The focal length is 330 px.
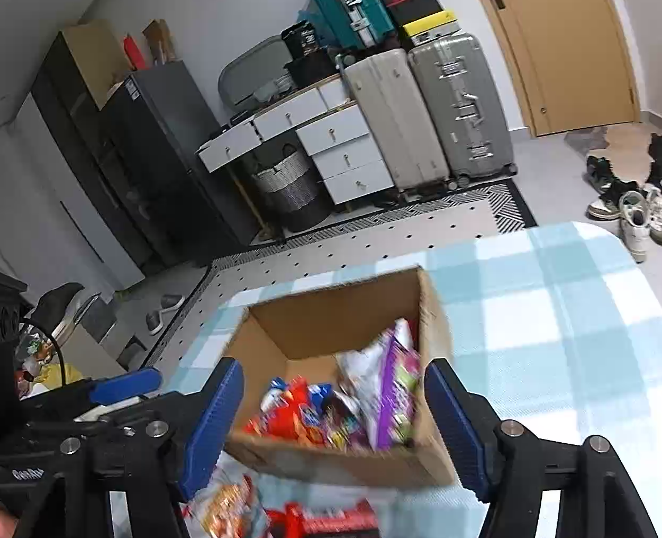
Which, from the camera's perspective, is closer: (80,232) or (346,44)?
(346,44)

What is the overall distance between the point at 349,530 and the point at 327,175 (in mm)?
1694

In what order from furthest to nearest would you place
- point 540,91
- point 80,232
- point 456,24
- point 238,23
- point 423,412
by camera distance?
1. point 80,232
2. point 238,23
3. point 540,91
4. point 456,24
5. point 423,412

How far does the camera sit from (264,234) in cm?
218.4

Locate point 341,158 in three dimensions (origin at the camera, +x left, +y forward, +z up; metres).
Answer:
(-0.054, 1.635, 0.579)

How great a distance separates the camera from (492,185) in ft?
4.655

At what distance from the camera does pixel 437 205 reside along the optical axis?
4.895 feet

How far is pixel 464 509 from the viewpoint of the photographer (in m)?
0.175

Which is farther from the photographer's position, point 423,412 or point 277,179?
point 277,179

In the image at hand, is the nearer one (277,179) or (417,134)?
(417,134)

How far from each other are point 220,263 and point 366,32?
173.4 centimetres

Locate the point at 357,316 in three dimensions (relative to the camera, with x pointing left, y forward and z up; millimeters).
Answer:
(-26, 317, -46)

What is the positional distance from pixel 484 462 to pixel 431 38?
5.563ft

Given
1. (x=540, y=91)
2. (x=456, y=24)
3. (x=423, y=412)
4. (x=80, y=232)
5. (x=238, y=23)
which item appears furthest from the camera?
(x=80, y=232)

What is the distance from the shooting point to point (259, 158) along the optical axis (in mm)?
2157

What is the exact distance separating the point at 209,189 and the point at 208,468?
209.7cm

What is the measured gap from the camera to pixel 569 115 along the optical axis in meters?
1.480

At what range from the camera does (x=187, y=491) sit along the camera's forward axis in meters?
0.058

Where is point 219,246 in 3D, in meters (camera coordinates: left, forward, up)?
(0.780, 2.198, 0.162)

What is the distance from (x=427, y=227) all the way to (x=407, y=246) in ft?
0.459

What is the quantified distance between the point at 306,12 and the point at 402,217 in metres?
1.321

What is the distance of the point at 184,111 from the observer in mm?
1820

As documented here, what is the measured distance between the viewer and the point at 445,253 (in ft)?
1.410
